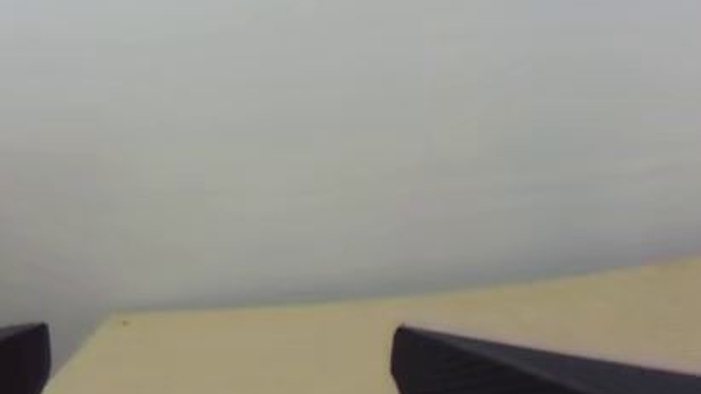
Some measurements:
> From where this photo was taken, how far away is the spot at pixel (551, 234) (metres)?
About 0.616 m.
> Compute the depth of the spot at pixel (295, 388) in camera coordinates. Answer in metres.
About 0.366 m.
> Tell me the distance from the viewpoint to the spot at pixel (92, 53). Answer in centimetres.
About 53.6 cm.
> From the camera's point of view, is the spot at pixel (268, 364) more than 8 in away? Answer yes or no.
Yes.
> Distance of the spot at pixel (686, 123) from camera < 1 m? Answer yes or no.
Yes.
